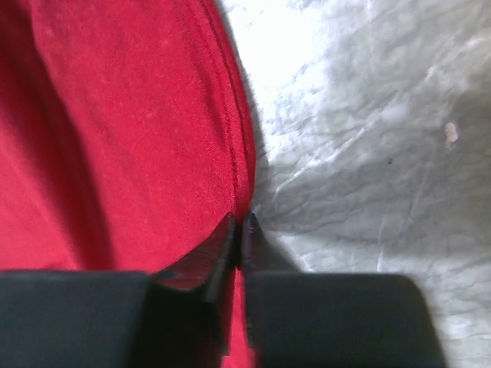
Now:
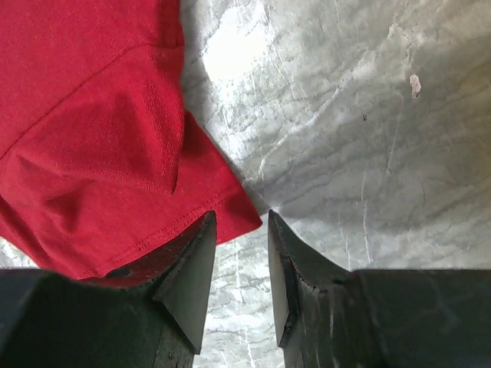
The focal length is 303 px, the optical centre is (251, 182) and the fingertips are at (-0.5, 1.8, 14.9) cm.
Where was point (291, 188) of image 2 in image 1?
[305, 221]
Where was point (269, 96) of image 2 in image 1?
[289, 127]
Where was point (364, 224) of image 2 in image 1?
[378, 266]
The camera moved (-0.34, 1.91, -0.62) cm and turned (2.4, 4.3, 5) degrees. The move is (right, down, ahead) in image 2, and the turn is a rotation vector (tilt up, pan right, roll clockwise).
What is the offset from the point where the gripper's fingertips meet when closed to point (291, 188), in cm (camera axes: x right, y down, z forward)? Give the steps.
Same point in image 1: (305, 221)
Lens distortion: small
Without the rotation = (305, 221) rotated by (-2.4, -4.3, -5) degrees = (286, 230)
Parallax in y = 230 - 188 = 42 px
Pixels from centre = 230 - 182 = 48 px
Depth = (focal length * move down - pixels from centre * move ahead) / parallax = (303 * 1.91 - 48 * (-0.62)) / 42 = (578.73 - (-29.76)) / 42 = 608.49 / 42 = 14.5 cm
Right of the camera = (x - centre x) * depth / focal length = (291 - 251) * 14.5 / 303 = 1.9 cm
Down from the camera = (y - centre y) * depth / focal length = (188 - 182) * 14.5 / 303 = 0.3 cm
Offset = (right, down, depth) - fingertips = (1.9, 0.3, 14.5) - (-0.5, 1.8, 14.9) = (2.4, -1.5, -0.4) cm
Between the fingers? maybe
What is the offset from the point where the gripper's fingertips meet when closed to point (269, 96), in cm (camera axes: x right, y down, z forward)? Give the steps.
Same point in image 1: (289, 127)
Lens distortion: small
Without the rotation = (289, 127) rotated by (-2.4, -4.3, -5) degrees = (262, 138)
Parallax in y = 138 - 96 = 42 px
Pixels from centre = 138 - 182 = -44 px
Depth = (focal length * move down - pixels from centre * move ahead) / parallax = (303 * 1.91 - (-44) * (-0.62)) / 42 = (578.73 - 27.28) / 42 = 551.45 / 42 = 13.1 cm
Right of the camera = (x - centre x) * depth / focal length = (269 - 251) * 13.1 / 303 = 0.8 cm
Down from the camera = (y - centre y) * depth / focal length = (96 - 182) * 13.1 / 303 = -3.7 cm
Offset = (right, down, depth) - fingertips = (0.8, -3.7, 13.1) - (-0.5, 1.8, 14.9) = (1.3, -5.5, -1.8) cm
Between the fingers? no
